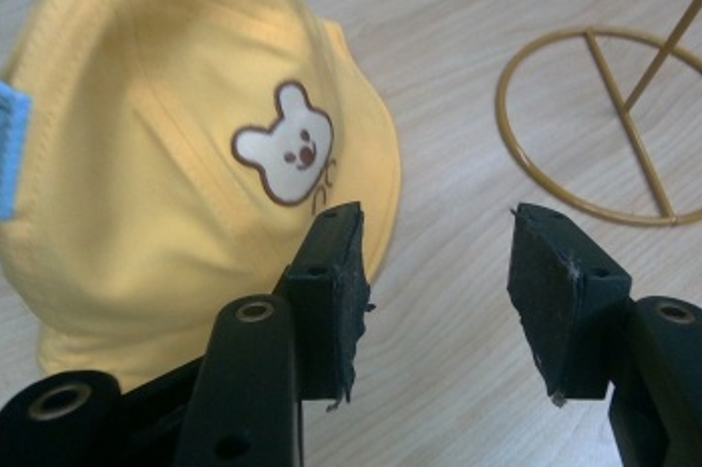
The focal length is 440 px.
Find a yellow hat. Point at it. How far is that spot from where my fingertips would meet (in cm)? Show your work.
Where the fingertips would meet: pixel (435, 254), depth ≈ 11.4 cm
Yellow hat: pixel (212, 129), depth ≈ 15.8 cm
Forward = object depth − fingertip depth = 15.8 − 11.4 = 4.4 cm
Right of the fingertips ≈ -7.7 cm
Down from the fingertips ≈ -4.2 cm
Total distance = √(forward² + right² + down²) = √(4.4² + (-7.7)² + (-4.2)²) = 9.8 cm
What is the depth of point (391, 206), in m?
0.240
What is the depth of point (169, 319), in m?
0.166
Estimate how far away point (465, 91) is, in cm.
28.7
